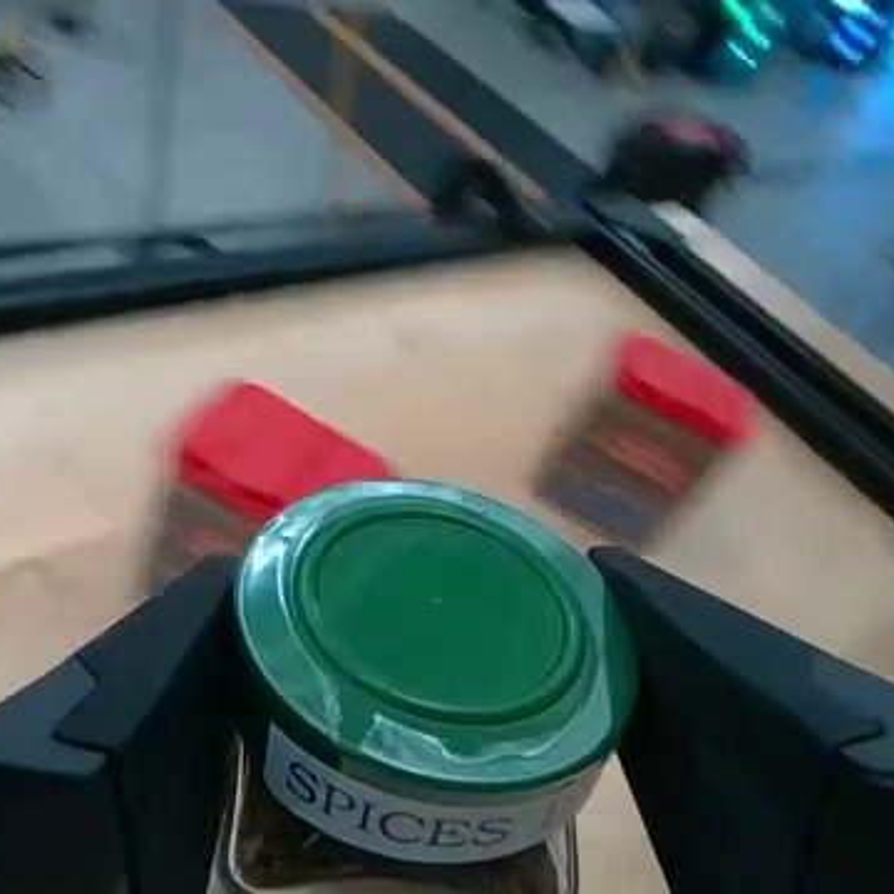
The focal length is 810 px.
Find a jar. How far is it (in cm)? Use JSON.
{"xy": [440, 681], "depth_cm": 7.9}
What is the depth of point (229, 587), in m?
0.094
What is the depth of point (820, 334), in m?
0.632
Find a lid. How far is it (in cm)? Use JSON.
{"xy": [430, 624], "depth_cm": 8.5}
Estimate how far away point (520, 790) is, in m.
0.072
